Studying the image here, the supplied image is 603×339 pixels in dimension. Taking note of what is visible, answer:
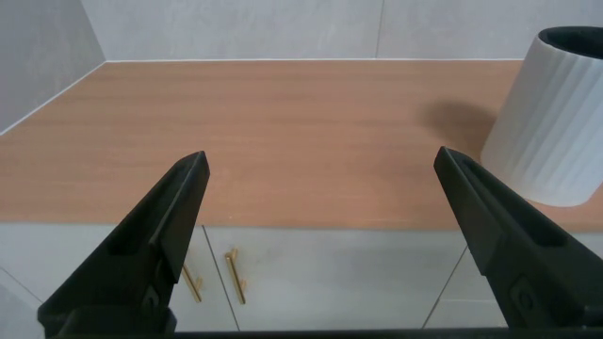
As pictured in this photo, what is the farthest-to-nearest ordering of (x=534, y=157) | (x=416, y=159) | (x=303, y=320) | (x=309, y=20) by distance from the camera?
(x=309, y=20), (x=303, y=320), (x=416, y=159), (x=534, y=157)

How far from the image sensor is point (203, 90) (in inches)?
26.00

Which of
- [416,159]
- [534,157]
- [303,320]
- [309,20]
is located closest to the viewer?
[534,157]

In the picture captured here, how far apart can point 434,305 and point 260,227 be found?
401mm

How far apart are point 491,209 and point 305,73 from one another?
26.97 inches

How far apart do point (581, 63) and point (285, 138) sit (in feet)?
1.25

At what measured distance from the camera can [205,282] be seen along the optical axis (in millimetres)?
493

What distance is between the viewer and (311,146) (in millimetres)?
497

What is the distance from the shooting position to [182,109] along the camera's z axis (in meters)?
0.60

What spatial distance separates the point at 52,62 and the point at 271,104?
502 mm

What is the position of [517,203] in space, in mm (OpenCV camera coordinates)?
(65, 10, 90)

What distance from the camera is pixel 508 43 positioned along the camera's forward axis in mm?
771

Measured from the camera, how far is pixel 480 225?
94mm

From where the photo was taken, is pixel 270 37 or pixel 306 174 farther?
pixel 270 37

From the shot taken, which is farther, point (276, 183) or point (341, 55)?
point (341, 55)

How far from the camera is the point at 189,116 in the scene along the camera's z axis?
0.58 metres

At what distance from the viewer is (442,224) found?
0.37 meters

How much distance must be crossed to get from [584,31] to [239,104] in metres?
0.53

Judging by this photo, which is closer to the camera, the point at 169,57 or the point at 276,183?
the point at 276,183

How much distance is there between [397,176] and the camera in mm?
438

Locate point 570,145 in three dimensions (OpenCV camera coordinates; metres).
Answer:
(0.305, -0.029, 0.336)

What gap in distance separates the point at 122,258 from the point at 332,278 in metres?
0.45

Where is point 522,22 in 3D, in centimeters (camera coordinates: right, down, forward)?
(54.9, -37.0, 73.6)
